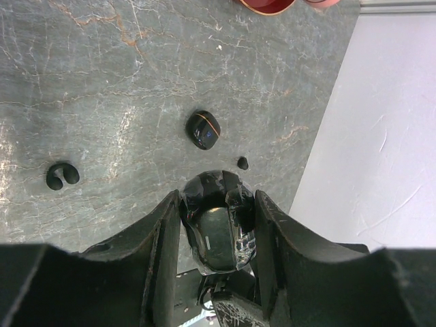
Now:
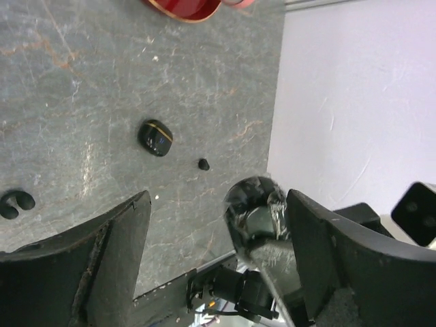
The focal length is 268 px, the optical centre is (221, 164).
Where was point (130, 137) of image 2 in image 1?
[179, 125]
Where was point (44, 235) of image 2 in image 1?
[81, 209]
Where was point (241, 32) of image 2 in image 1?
[309, 31]
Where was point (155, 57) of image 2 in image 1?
[219, 46]
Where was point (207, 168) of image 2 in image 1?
[245, 167]
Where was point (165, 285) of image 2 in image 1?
[182, 274]
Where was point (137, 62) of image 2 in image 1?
[201, 49]
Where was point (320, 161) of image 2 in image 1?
[361, 181]
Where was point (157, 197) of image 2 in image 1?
hidden
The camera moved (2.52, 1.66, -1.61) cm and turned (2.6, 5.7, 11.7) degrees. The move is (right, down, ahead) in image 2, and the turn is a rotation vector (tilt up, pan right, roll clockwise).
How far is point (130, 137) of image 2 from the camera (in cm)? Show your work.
Same point in image 1: (179, 125)
Lens distortion: small
Corrected for the turn = (179, 125) rotated by (-2.6, -5.7, -11.7) degrees = (146, 149)
Parallax in x = 146 − 130 = 16 px
Pixels from centre = 146 − 221 = -75 px
Depth = (focal length × move right − pixels from centre × move ahead) / parallax = (268 × 2.52 − (-75) × (-1.61)) / 16 = (675.36 − 120.75) / 16 = 554.61 / 16 = 34.7 cm
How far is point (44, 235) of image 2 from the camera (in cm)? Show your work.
Same point in image 1: (81, 209)
Lens distortion: small
Corrected for the turn = (81, 209) rotated by (-2.6, -5.7, -11.7) degrees = (58, 257)
Parallax in y = 257 − 235 = 22 px
Pixels from centre = 257 − 164 = 93 px
Depth = (focal length × move down − pixels from centre × move ahead) / parallax = (268 × 1.66 − 93 × (-1.61)) / 22 = (444.88 − (-149.73)) / 22 = 594.61 / 22 = 27.0 cm
